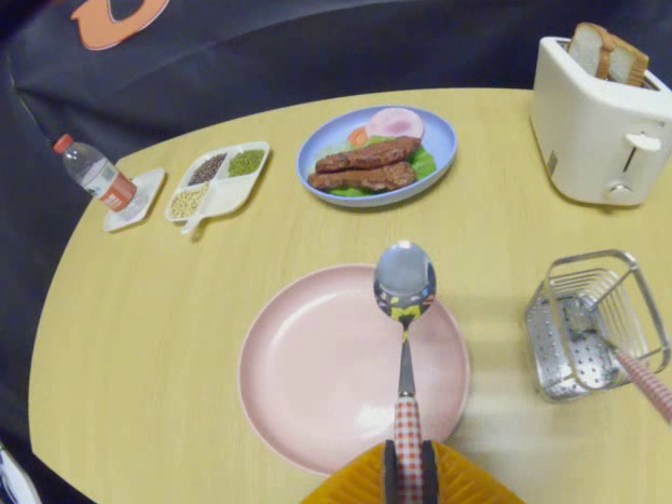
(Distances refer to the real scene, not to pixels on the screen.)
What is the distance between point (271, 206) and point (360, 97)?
12.12 inches

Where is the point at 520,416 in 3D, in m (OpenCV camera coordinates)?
(0.142, 0.149, 0.218)

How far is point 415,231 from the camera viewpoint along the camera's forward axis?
0.360 metres

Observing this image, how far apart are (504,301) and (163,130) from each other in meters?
0.868

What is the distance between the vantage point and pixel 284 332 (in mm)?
319

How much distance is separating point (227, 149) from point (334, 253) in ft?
1.074

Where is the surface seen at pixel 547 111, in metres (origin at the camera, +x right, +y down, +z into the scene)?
(0.234, -0.205, 0.326)

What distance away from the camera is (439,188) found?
39.1 centimetres

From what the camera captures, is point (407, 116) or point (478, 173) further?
point (407, 116)

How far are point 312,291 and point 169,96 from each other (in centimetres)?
69.3

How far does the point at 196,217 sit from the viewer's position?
449 mm

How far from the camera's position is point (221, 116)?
0.720 metres

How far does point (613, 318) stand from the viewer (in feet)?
0.734

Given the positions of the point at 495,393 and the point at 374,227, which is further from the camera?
the point at 374,227

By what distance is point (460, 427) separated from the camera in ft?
0.749

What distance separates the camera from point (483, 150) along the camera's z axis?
417mm
